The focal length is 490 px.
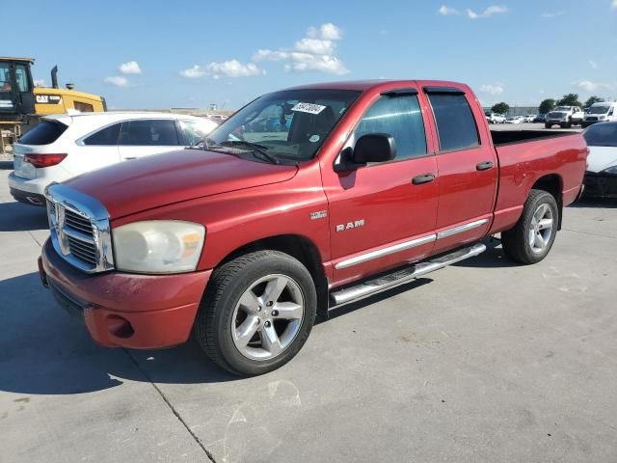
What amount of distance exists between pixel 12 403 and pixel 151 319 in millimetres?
1059

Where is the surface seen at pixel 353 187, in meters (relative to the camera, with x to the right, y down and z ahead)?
(0.31, -0.30, 3.38)

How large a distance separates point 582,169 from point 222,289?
4.80 meters

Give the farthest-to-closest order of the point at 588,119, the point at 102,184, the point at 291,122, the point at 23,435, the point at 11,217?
the point at 588,119 → the point at 11,217 → the point at 291,122 → the point at 102,184 → the point at 23,435

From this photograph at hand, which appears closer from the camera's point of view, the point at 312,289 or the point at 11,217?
the point at 312,289

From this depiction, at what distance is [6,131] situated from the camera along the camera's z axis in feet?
53.8

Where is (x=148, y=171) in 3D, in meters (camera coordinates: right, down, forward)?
(-1.06, -0.40, 3.27)

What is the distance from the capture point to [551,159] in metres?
5.14

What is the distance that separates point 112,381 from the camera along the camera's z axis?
3.12m

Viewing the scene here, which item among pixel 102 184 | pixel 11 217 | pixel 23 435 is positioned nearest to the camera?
pixel 23 435

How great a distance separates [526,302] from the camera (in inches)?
171

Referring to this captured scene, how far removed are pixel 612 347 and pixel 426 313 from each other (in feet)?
4.36

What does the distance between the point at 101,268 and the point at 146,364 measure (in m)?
0.88

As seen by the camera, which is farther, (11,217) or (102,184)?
(11,217)

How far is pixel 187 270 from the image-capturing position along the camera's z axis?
8.91 feet

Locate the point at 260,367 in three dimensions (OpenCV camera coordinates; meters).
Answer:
(-0.30, 0.85, 3.11)

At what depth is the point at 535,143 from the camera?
5012 mm

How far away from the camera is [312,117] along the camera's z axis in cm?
369

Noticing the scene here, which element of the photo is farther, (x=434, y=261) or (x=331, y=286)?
(x=434, y=261)

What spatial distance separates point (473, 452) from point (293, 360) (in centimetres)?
132

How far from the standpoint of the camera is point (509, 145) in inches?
187

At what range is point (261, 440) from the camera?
100 inches

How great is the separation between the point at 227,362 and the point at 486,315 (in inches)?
88.3
